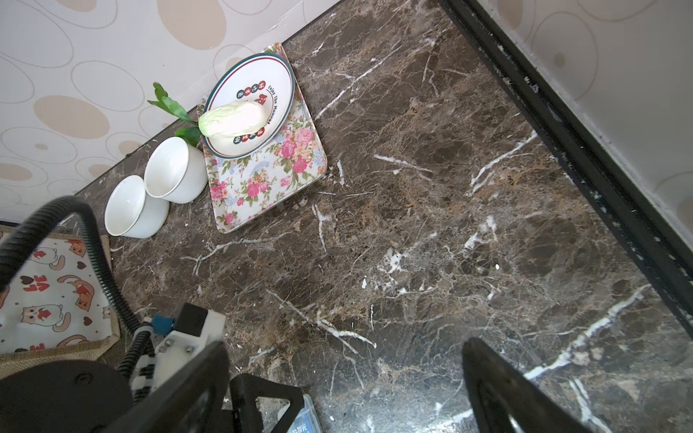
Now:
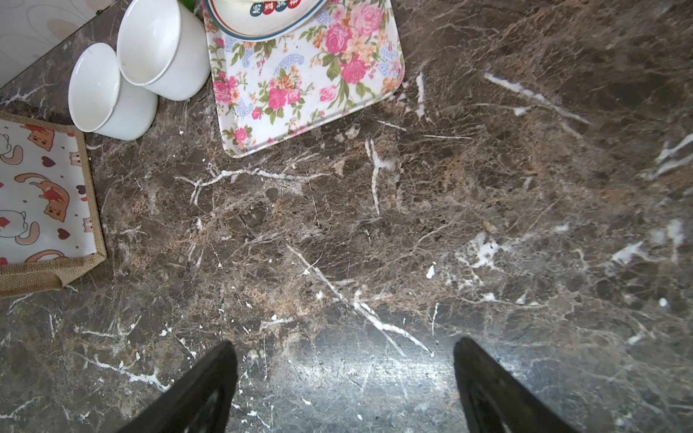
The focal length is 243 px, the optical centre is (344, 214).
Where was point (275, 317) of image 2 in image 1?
[260, 350]
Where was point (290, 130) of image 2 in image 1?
[263, 208]
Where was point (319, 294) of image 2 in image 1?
[292, 321]
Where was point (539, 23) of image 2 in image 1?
[396, 125]
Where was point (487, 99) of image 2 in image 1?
[377, 168]
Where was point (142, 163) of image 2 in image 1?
[155, 253]
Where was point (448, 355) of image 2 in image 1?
[385, 342]
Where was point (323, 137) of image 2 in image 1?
[285, 208]
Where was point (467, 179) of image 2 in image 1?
[375, 216]
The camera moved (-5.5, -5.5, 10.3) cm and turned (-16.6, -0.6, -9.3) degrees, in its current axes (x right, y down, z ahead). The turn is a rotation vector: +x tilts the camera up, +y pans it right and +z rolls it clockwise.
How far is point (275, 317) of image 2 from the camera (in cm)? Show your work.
In image 1: (260, 350)
Lens distortion: small, but non-square pixels can throw off triangulation
Depth by eye ≈ 26.8 cm
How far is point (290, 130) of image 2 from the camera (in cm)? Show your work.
In image 1: (263, 208)
Lens distortion: small
With the camera's turn undone = (263, 208) rotated by (16.6, 0.6, 9.3) degrees = (269, 121)
Parallax in x = 269 - 290 = -21 px
Pixels from centre = 269 - 344 = -75 px
Depth = (focal length × move right - pixels from centre × move ahead) / parallax = (243 × (-5.5) - (-75) × 10.3) / (-21) = (-1336.5 - (-772.5)) / (-21) = -564 / (-21) = 26.9 cm
